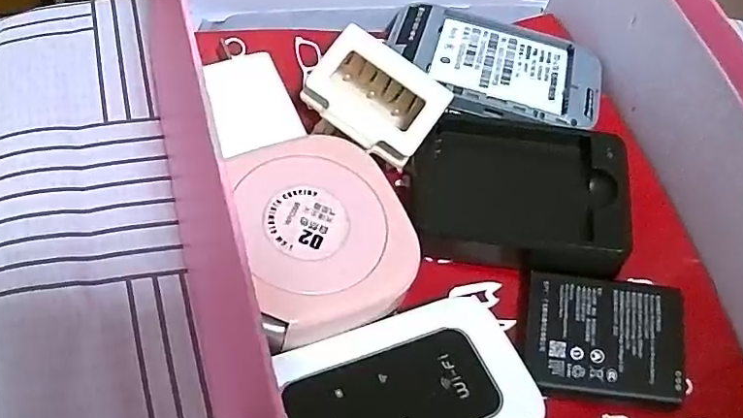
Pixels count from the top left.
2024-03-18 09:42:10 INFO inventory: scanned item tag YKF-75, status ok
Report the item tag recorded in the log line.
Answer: The item tag recorded is YKF-75.
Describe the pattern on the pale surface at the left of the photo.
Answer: It has dark straight lines running in groups, some across and some at right angles to them.
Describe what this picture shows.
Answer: An open pink-edged box with a red lining holds a jumble of small electronic items and a round-cornered pink case.
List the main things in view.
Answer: Battery, black cradle, pink case, white Wi-Fi device, grey device, cream adapter-like block, box
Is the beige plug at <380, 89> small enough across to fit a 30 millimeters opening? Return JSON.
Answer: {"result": false}
